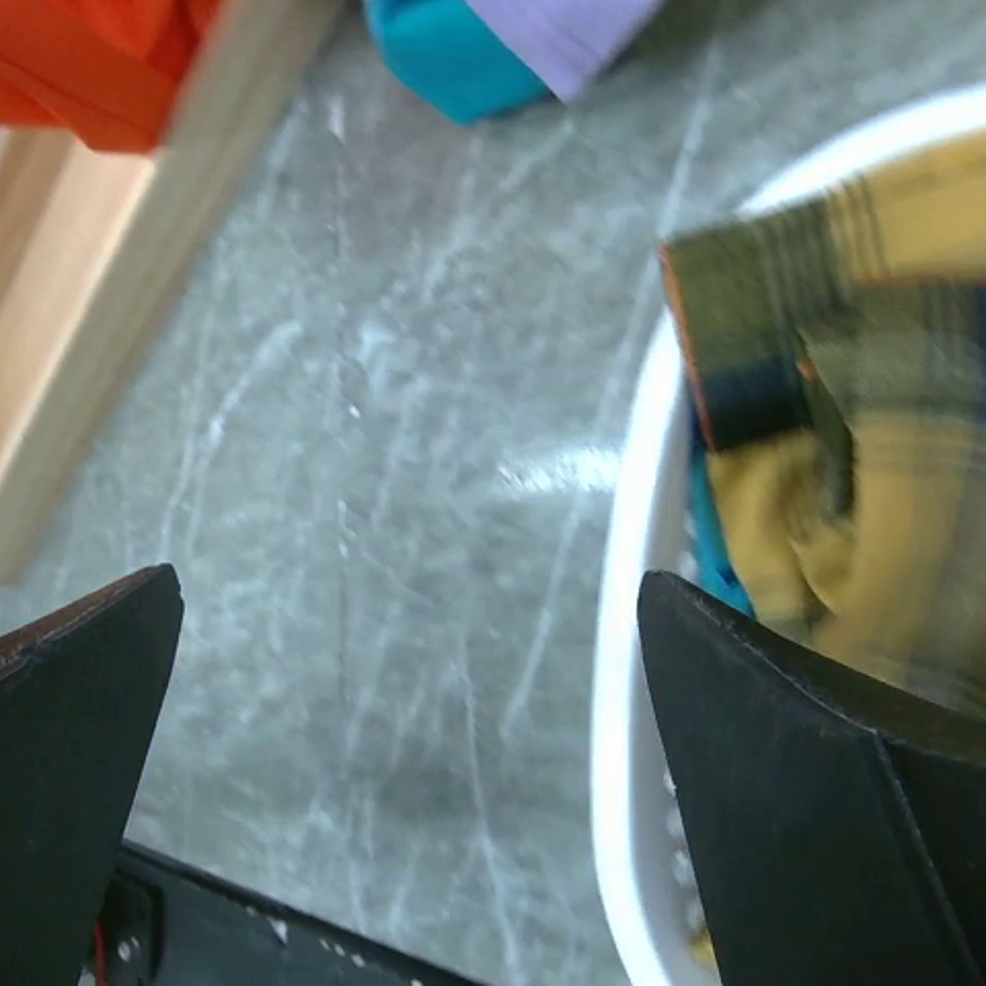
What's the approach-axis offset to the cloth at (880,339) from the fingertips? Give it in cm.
~4 centimeters
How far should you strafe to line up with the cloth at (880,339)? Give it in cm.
9 centimeters to the right
